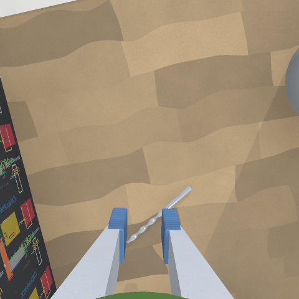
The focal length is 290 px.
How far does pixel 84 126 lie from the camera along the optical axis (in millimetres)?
197

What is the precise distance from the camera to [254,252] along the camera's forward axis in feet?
0.706

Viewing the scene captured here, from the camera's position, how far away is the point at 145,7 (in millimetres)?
183

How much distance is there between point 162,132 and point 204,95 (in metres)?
0.038

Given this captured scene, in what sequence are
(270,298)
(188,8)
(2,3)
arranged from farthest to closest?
1. (2,3)
2. (270,298)
3. (188,8)

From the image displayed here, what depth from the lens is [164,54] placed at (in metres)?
0.189

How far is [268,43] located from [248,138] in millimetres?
63

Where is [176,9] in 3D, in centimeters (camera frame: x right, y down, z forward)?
(1.7, -8.9, 18.4)

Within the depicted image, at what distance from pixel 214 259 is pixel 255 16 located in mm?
172

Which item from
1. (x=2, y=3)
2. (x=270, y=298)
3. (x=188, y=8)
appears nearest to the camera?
(x=188, y=8)

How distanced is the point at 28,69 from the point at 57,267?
143 mm

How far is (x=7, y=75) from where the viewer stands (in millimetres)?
190

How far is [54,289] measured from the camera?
213 millimetres

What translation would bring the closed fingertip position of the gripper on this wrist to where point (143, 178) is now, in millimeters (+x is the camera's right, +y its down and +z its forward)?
(-2, -23, 33)

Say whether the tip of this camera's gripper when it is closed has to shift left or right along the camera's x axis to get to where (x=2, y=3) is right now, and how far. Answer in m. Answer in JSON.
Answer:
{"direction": "left", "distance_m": 0.460}

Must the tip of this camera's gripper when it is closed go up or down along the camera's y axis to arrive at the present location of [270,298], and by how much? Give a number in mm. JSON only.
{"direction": "down", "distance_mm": 72}

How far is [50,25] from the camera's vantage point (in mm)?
185

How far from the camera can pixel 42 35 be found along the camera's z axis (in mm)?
186

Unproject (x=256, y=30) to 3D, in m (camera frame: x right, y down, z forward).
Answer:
(0.069, -0.077, 0.187)

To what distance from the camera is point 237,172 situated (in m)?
0.204

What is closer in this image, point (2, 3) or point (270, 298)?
point (270, 298)

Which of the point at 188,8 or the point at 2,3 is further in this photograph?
the point at 2,3

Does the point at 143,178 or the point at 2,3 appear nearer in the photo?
the point at 143,178

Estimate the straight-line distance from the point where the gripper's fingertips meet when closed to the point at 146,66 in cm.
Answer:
10.0

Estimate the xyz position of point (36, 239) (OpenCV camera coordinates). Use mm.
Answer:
(-78, 62, 199)
